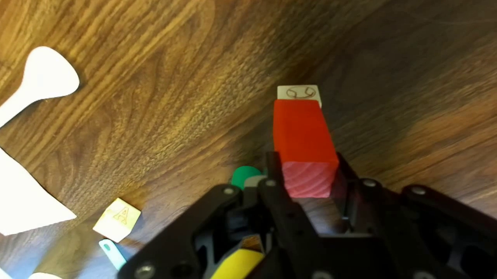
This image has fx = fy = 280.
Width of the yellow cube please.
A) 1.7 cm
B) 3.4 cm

B

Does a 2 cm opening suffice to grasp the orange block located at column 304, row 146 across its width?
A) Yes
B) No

B

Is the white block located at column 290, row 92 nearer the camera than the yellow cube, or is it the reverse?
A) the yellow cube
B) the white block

B

